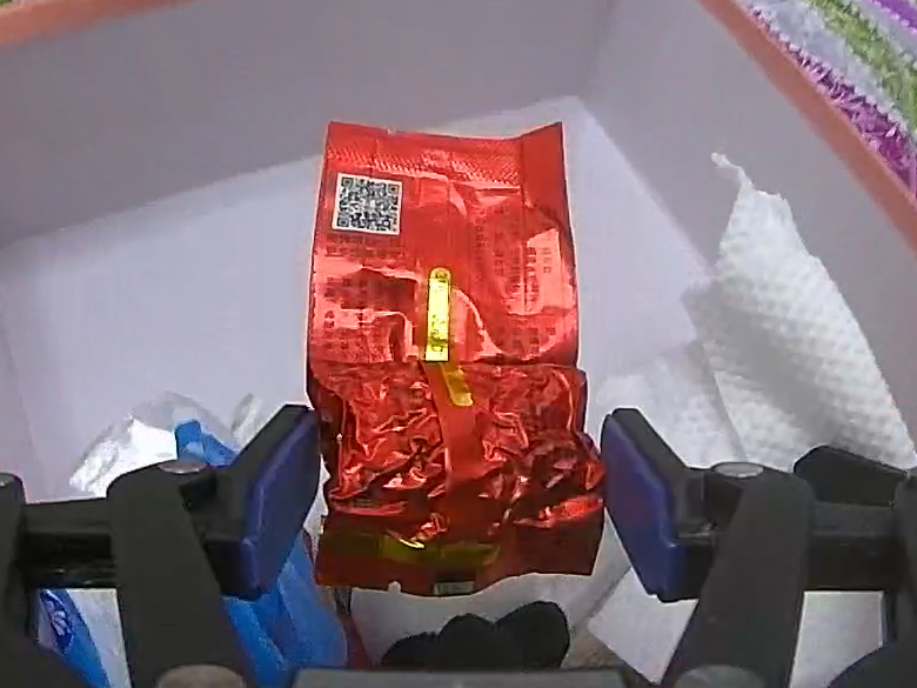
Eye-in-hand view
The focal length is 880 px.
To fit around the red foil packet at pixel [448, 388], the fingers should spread 5 cm.
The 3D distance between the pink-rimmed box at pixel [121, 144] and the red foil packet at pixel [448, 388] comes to 22 cm.
